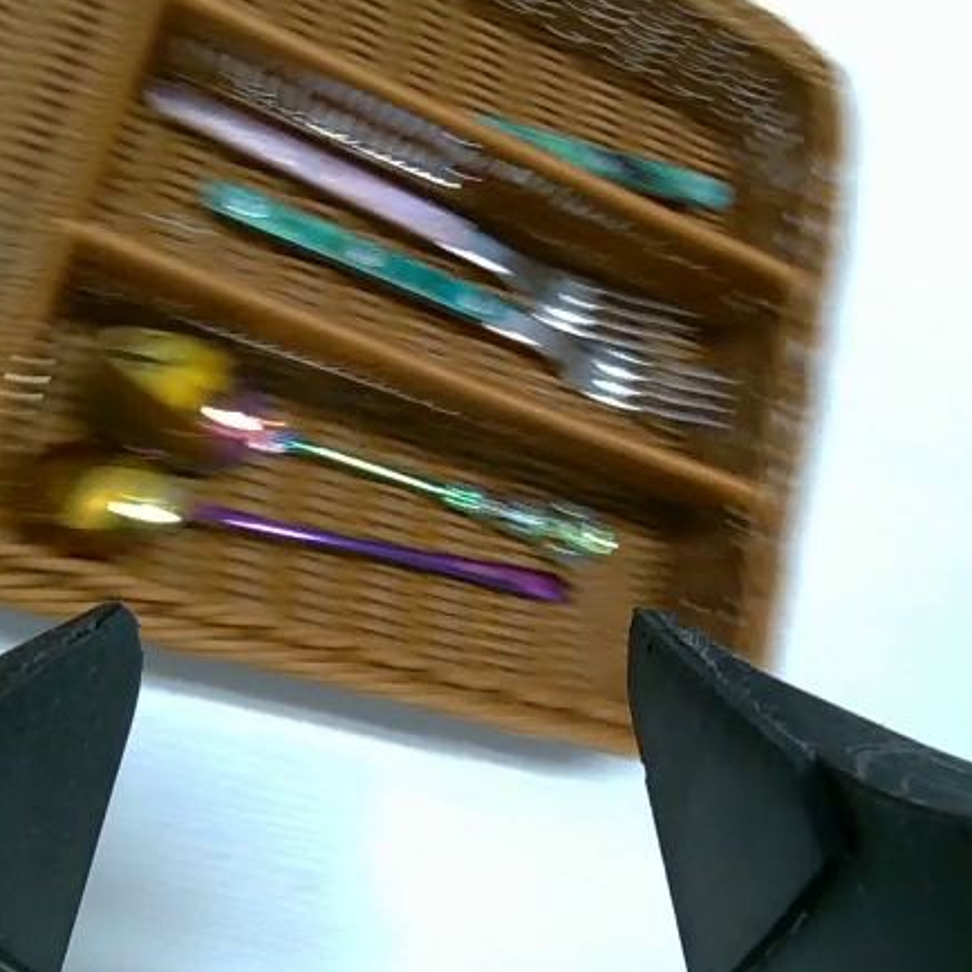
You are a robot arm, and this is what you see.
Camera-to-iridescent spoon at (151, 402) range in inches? 10.5
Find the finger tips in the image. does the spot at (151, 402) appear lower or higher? higher
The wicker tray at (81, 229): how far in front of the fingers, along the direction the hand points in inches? 5.4
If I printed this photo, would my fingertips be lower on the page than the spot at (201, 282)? yes
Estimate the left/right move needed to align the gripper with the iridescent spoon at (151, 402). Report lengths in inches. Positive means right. -2.9
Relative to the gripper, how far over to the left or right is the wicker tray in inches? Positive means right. -3.5
